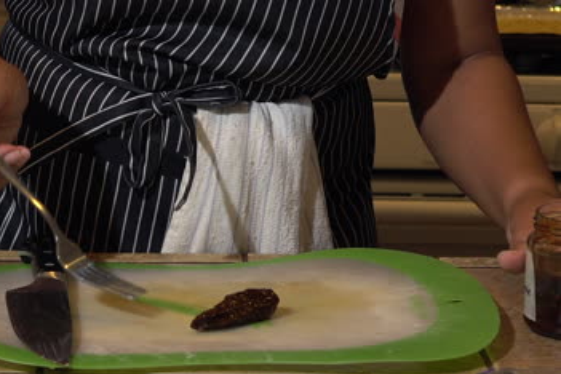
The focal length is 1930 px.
**Question:** Could you tell me the width of the knife? Tell me briefly.
**Answer:** Roughly 0.04 m.

**Question:** I want the one farther from the camera, the knife or the white towel. Tell me briefly.
**Answer:** Probably the white towel.

**Question:** How far does the knife at (x=43, y=307) sit from the white towel at (x=253, y=184)? Tell me briefly.
**Answer:** It's about 0.31 m.

**Question:** Estimate the camera's range to the cutting board surface. Tell me briefly.
**Answer:** Somewhere near 1.28 m.

